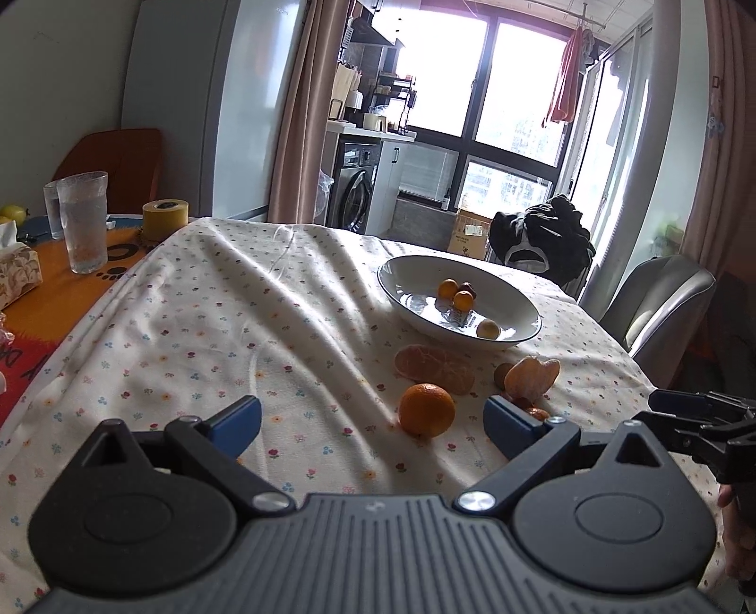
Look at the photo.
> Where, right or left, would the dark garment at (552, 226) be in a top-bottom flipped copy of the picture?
right
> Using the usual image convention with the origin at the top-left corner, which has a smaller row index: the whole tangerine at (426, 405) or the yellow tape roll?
the yellow tape roll
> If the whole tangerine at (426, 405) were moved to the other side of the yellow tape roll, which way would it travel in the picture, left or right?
left
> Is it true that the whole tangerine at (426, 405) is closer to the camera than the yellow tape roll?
yes
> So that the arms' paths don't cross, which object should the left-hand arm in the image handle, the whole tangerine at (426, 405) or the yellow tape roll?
the yellow tape roll
